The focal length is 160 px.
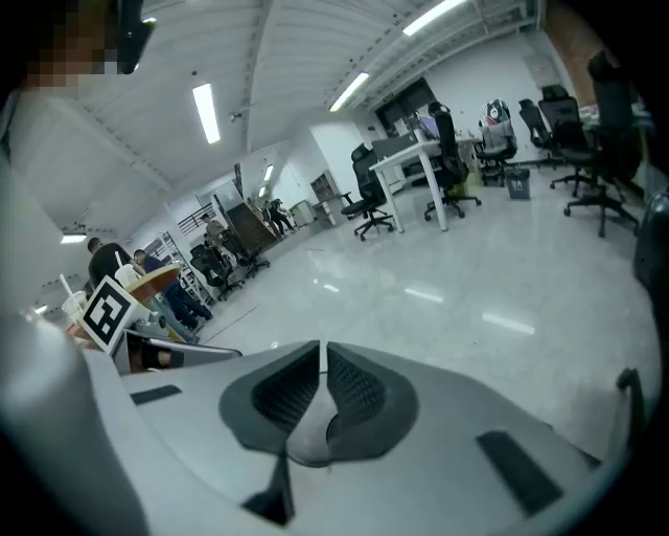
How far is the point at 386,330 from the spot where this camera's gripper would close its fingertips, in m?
0.702

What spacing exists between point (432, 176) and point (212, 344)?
257.2 centimetres

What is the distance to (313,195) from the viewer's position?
413.8 cm

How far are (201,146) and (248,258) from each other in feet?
7.937

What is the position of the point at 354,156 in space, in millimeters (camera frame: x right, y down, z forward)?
(390, -1529, 1884)

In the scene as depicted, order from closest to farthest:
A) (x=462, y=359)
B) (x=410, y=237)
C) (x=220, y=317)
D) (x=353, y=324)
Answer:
(x=462, y=359) < (x=353, y=324) < (x=410, y=237) < (x=220, y=317)

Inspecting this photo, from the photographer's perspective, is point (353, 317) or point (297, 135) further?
point (297, 135)

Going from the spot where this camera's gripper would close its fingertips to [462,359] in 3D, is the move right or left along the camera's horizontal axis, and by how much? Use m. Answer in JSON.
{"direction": "right", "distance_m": 0.482}

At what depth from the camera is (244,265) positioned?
3128mm

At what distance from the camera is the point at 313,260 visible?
2.229 meters

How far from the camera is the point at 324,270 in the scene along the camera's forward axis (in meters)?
1.691

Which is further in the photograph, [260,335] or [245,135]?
[245,135]

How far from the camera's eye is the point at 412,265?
1.017 meters

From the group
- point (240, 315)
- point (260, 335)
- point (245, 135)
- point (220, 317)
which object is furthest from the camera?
point (245, 135)

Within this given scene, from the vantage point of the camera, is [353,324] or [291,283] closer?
[353,324]

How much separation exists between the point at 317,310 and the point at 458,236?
48.27 inches

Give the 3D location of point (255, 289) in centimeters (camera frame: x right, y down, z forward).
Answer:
(-110.8, 33.2, 234.8)

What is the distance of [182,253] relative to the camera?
2738mm

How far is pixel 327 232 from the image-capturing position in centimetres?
348.6

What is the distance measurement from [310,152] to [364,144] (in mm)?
2091

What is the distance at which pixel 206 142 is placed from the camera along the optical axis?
2.031 meters

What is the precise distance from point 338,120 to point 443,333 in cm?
458.4

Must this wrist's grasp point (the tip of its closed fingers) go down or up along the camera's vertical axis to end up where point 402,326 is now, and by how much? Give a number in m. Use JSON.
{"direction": "down", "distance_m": 0.215}

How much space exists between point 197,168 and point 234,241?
1.952 meters

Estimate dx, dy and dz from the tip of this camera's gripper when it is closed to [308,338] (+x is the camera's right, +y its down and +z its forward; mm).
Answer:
(-97, 367, 789)

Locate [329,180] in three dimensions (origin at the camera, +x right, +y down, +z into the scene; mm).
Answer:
(77, -1959, 3269)

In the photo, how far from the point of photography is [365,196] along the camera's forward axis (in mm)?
2064
